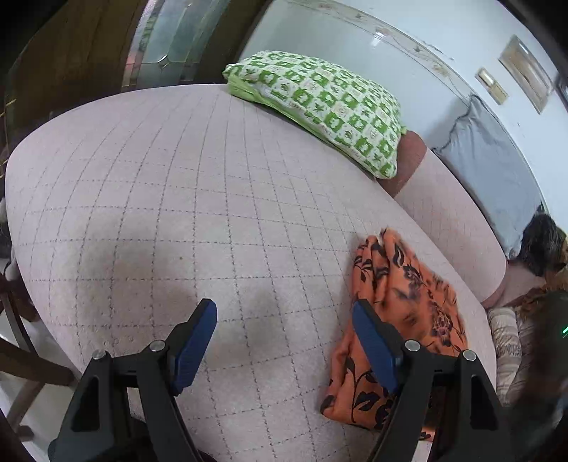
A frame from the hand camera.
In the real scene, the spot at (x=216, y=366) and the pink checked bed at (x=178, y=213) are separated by 142 millimetres, point to point.
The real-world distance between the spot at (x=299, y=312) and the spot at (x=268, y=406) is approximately 89 millimetres.
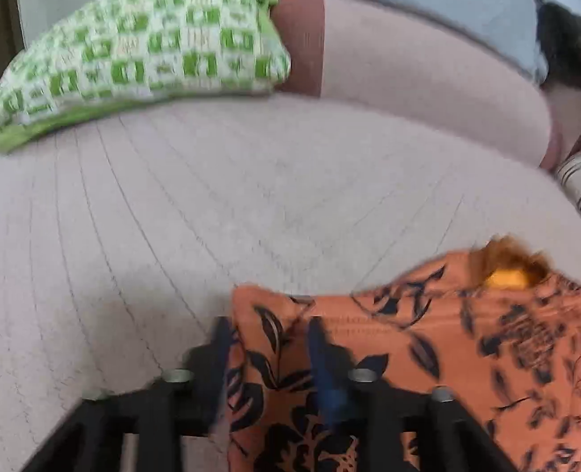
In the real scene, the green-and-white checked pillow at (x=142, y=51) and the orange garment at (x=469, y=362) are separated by 442 millimetres, point to point.
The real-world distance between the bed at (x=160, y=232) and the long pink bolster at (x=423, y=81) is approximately 487 millimetres.
